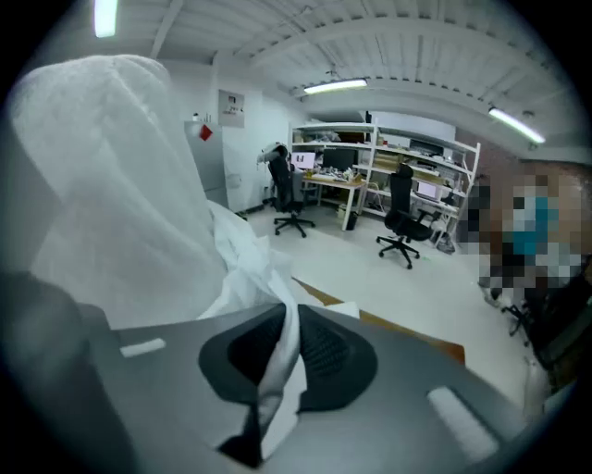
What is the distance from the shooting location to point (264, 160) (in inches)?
52.71

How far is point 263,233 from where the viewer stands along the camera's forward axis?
5.476 ft

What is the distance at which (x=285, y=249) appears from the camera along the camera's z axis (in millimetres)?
1420
